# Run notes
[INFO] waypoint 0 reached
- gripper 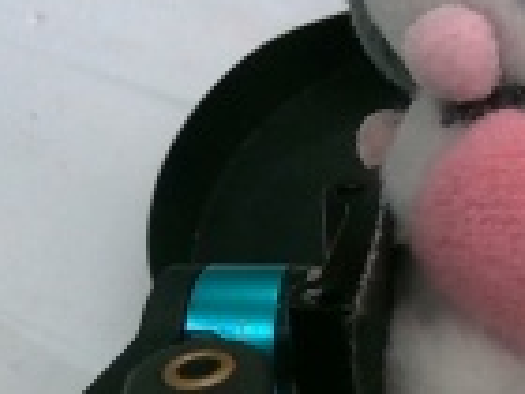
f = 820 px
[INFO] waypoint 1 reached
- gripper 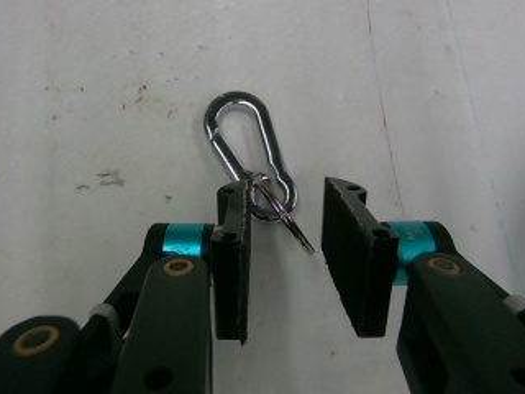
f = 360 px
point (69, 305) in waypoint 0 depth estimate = 11.6 inches
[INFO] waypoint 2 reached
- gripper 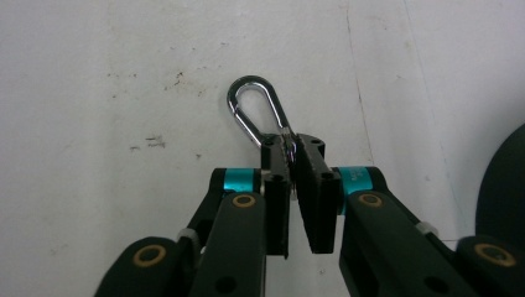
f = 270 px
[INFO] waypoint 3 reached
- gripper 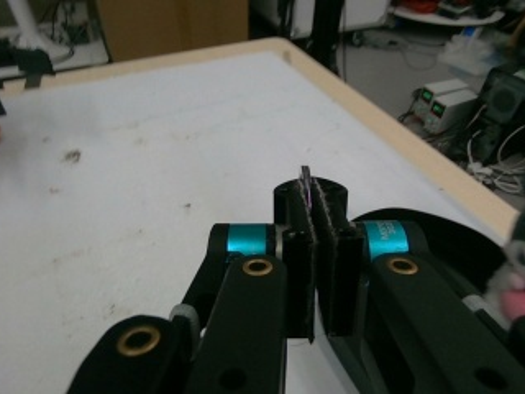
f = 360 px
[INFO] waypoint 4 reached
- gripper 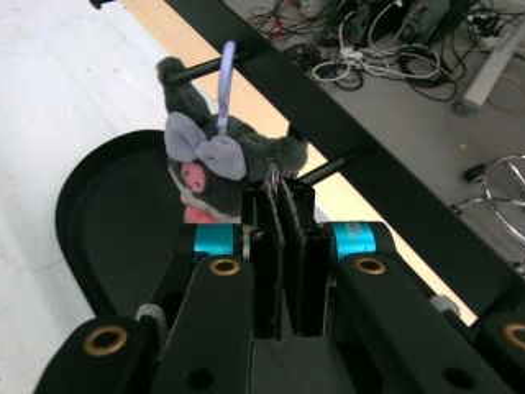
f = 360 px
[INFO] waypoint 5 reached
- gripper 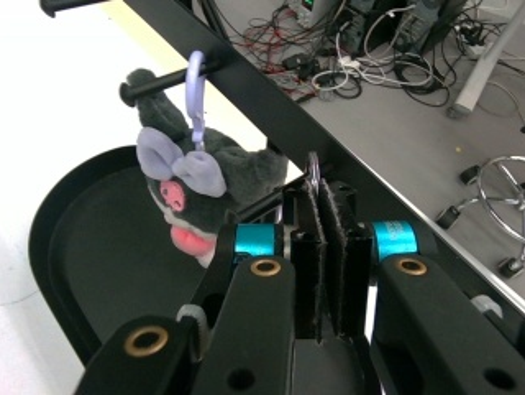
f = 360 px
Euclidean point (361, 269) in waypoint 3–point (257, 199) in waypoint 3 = 10.9 inches
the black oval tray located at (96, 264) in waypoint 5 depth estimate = 11.2 inches
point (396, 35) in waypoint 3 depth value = 98.5 inches
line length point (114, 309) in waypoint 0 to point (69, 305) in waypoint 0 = 0.6 inches
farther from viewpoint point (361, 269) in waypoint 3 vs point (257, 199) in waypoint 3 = Point (257, 199) in waypoint 3
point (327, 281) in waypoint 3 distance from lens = 3.2 inches
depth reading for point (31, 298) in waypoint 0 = 11.8 inches
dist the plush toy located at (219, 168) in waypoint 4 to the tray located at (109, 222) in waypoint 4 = 6.5 inches
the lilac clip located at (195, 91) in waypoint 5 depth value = 5.5 inches
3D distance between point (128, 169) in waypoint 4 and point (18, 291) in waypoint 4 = 5.3 inches
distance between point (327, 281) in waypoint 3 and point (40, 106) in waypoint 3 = 20.5 inches
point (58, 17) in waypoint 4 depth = 16.7 inches
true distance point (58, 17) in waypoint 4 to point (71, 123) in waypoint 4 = 7.1 inches
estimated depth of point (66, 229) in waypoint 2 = 4.4 inches
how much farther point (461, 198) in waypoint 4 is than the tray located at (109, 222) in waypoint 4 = 34.2 inches
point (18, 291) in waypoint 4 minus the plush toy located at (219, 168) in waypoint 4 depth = 3.2 inches
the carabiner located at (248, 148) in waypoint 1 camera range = 5.0 inches
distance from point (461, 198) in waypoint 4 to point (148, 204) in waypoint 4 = 44.3 inches
